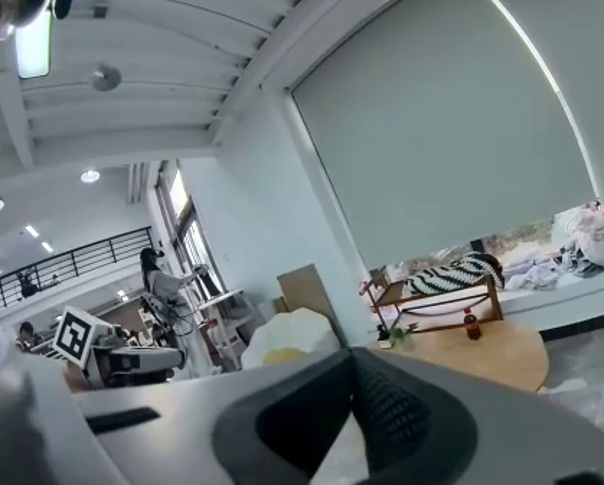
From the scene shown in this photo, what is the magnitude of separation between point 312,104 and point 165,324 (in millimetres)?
2354

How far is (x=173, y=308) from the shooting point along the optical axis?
198.2 cm

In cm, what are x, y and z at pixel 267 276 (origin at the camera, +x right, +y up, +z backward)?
(-39.9, -38.3, -251.6)

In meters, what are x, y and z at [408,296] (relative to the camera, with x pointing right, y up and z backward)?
(0.580, -0.306, -1.083)

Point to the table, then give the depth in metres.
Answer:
[511, 351], 0.538 metres

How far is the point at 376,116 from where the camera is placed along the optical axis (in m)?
1.363

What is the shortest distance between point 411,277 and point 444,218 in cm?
48.9

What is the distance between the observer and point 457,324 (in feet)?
2.957

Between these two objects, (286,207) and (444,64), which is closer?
(444,64)

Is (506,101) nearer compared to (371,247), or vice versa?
(506,101)

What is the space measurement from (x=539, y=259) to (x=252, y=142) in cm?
256.9

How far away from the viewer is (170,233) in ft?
20.459

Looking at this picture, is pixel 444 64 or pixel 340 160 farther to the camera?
pixel 340 160

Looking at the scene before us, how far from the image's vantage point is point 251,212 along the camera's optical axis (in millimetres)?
2405

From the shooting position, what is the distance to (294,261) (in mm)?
2103

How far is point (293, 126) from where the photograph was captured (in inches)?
70.57

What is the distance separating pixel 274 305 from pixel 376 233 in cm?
152.5

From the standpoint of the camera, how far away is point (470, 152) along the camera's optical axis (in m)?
0.997
